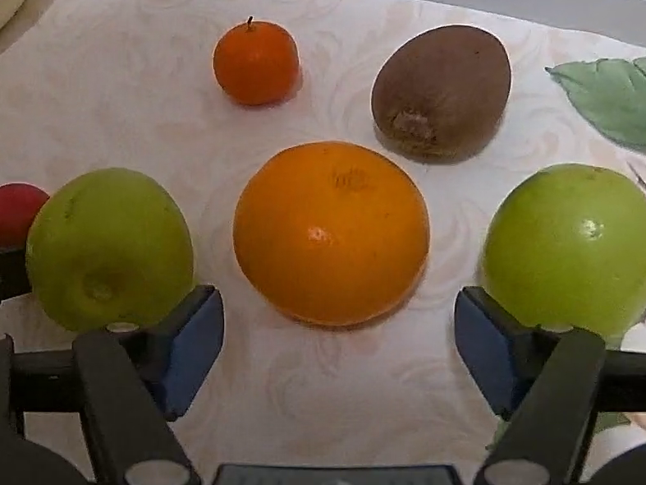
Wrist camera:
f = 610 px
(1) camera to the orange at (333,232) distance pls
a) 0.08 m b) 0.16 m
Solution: b
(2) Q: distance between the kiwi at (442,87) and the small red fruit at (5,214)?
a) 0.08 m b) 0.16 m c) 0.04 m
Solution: b
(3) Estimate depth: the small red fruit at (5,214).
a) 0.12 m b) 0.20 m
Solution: b
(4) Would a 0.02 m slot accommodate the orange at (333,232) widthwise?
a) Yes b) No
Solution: b
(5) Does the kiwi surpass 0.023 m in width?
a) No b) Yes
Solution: b
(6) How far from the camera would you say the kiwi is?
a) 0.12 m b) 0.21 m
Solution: b
